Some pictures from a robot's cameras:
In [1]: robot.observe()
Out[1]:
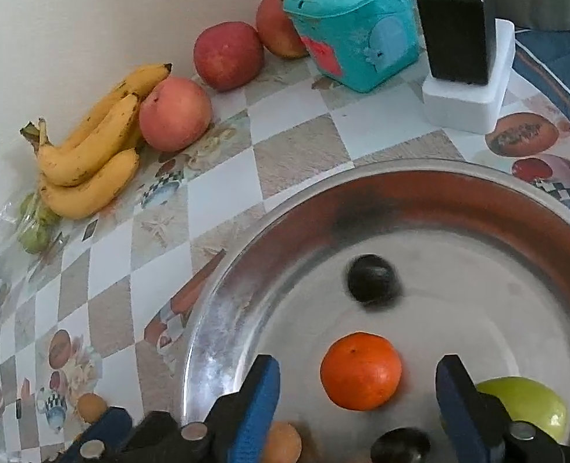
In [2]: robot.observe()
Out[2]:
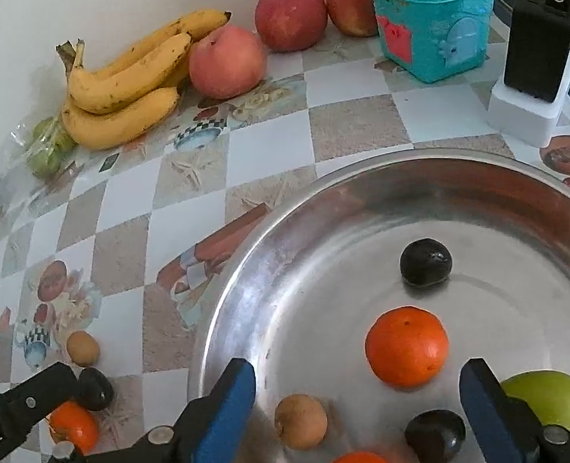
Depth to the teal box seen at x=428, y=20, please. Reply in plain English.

The camera is 20.4 cm from the teal box seen at x=428, y=20.

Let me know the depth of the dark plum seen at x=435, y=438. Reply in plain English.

Looks like 11.9 cm.

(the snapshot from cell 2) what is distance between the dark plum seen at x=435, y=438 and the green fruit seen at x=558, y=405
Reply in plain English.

Best guess: 5.4 cm.

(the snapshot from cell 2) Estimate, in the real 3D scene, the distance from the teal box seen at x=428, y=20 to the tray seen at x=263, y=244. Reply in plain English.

Roughly 18.9 cm in a straight line.

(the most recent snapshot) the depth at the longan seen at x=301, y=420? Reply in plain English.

I'd say 14.0 cm.

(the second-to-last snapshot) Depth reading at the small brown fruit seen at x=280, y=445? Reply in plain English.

It's 14.7 cm away.

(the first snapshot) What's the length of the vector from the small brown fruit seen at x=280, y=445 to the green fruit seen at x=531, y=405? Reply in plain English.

Straight line: 11.3 cm.

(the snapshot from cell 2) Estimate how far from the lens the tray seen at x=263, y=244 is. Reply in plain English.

The tray seen at x=263, y=244 sits about 18.3 cm away.

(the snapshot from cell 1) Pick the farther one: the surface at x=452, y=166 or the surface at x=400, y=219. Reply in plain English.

The surface at x=400, y=219 is farther.

